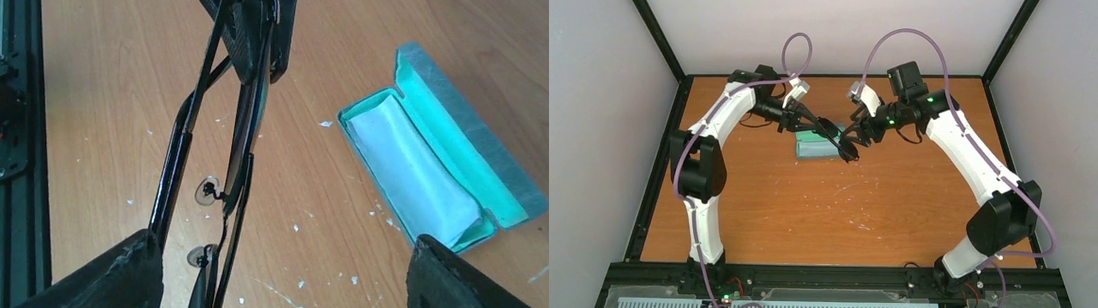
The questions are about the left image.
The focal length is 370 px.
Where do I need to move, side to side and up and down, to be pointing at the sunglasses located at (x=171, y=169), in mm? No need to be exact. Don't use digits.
Thirty-five millimetres to the left, seven millimetres up.

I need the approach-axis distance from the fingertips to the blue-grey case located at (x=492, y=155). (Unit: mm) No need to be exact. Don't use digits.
One hundred forty-eight millimetres.

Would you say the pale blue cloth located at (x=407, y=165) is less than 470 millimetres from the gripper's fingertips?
Yes.

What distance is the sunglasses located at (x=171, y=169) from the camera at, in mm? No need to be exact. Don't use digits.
One hundred fourteen millimetres.

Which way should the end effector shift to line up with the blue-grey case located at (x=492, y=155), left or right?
Right.

